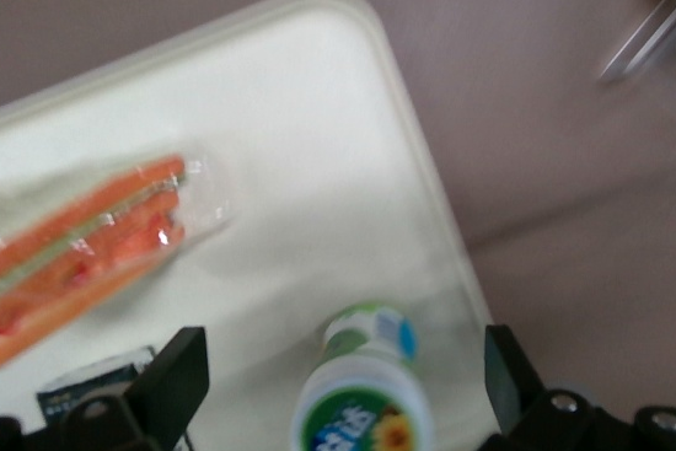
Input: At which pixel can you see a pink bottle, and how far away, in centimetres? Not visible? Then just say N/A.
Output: N/A
